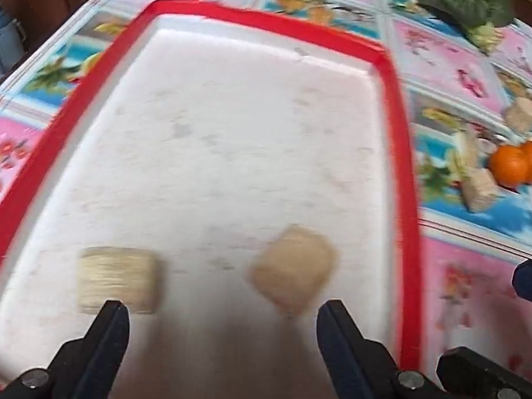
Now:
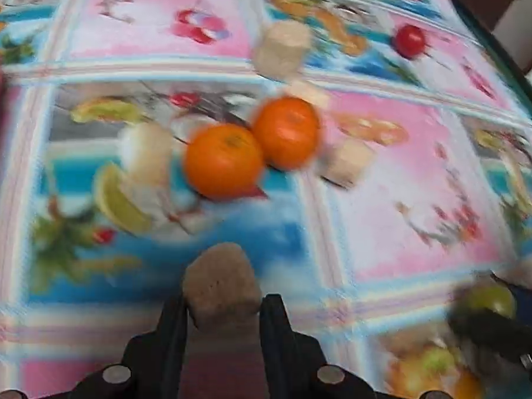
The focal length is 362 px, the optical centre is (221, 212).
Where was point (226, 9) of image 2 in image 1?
[481, 76]
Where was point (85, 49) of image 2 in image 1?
[414, 73]
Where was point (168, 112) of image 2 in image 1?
[472, 131]
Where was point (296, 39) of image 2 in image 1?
[531, 111]
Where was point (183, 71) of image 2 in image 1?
[473, 111]
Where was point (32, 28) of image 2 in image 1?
hidden
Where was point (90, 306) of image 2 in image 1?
[455, 217]
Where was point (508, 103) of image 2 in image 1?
out of view
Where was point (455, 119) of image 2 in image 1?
out of view
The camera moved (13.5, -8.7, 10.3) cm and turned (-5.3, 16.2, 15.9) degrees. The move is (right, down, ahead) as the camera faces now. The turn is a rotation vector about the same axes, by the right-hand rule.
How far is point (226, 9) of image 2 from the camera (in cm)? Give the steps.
Match in image 1: (481, 76)
Lens distortion: too large to triangulate
Depth by eye ≈ 24.2 cm
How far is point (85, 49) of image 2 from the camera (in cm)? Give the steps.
Match in image 1: (414, 73)
Lens distortion: too large to triangulate
Depth by eye ≈ 19.7 cm
